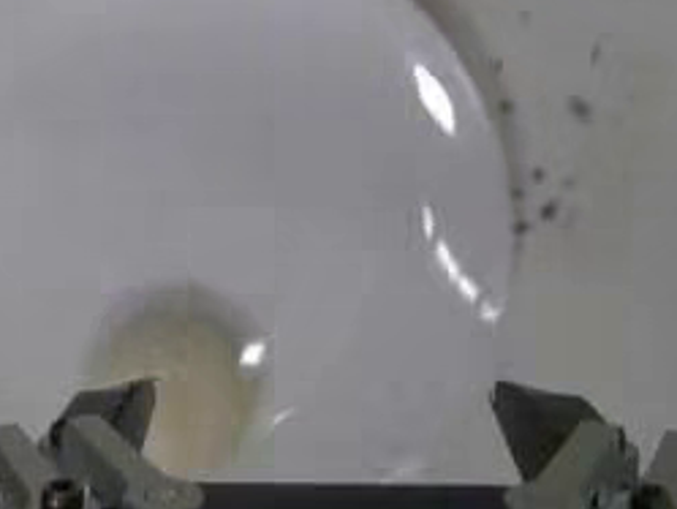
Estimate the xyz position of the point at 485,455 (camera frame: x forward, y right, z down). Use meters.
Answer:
(0.481, 0.076, 0.105)

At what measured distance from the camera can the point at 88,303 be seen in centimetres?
42.9

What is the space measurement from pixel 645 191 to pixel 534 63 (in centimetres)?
9.5

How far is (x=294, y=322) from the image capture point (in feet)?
1.49

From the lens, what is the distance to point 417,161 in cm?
44.7

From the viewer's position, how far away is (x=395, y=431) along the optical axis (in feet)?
1.54

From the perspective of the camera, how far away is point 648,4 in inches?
18.74

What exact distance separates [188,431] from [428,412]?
0.12 m

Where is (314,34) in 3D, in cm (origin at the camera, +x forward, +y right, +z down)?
(42.4, -1.2, -10.6)

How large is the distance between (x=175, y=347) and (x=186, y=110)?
11.7cm

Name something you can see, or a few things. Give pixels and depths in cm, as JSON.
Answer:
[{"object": "plate", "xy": [178, 200], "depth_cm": 43.1}, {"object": "lone bun", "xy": [178, 360], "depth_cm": 44.2}]

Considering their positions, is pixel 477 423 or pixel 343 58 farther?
pixel 477 423

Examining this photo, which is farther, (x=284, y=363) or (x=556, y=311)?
(x=556, y=311)

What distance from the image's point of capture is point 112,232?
1.399 ft

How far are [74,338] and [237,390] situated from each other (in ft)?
0.28

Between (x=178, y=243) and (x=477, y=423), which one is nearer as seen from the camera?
(x=178, y=243)

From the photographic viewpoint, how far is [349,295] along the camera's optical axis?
1.503ft

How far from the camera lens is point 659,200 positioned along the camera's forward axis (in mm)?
496
